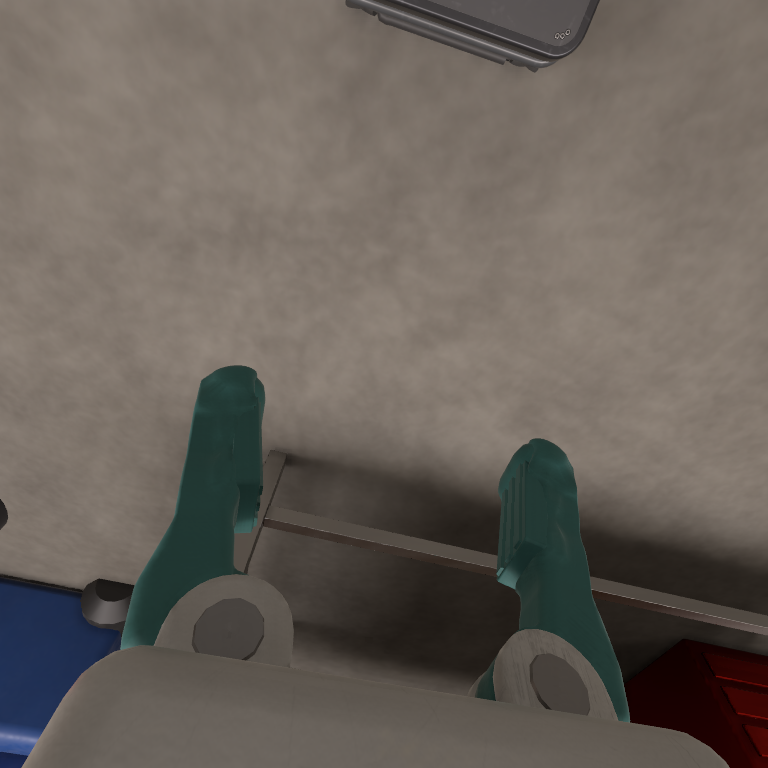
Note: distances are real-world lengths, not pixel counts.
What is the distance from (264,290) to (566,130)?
0.81 meters

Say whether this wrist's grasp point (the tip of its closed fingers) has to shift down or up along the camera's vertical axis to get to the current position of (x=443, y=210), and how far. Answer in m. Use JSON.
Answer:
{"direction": "up", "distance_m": 0.429}

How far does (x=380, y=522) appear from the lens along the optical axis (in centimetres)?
157.2

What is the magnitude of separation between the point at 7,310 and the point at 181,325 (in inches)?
19.69

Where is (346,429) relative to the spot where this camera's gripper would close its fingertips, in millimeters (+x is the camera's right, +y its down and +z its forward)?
(-124, 135, 1220)

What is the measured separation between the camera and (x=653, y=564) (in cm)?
162.5

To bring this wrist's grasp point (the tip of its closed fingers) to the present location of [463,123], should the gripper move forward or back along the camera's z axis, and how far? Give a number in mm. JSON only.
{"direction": "forward", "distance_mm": 765}

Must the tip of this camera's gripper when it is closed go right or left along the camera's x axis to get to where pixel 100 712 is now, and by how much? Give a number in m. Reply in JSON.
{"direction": "left", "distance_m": 0.026}

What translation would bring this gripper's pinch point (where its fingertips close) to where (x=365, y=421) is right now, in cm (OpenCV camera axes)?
(-6.1, 10.6, 119.9)

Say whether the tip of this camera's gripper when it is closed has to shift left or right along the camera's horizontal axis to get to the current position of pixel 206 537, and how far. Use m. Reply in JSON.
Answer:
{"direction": "left", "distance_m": 0.032}

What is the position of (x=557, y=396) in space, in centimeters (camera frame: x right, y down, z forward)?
(52.3, 3.8, 123.8)

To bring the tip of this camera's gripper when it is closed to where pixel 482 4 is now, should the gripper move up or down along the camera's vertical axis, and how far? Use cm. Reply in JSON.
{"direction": "up", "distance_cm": 57.2}

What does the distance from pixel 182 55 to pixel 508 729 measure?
1159 millimetres

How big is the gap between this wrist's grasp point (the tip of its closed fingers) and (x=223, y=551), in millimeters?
62

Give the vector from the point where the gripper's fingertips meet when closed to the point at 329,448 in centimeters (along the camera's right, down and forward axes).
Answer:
(-18.6, 20.4, 126.6)

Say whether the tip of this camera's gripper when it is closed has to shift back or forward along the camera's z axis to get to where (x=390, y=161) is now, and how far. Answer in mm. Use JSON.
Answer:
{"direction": "forward", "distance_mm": 809}

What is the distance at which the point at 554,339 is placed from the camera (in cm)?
114.1

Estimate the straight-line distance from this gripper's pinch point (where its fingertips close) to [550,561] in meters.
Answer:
0.05

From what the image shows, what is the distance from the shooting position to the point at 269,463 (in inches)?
53.03

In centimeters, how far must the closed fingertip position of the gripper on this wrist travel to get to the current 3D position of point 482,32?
75.4
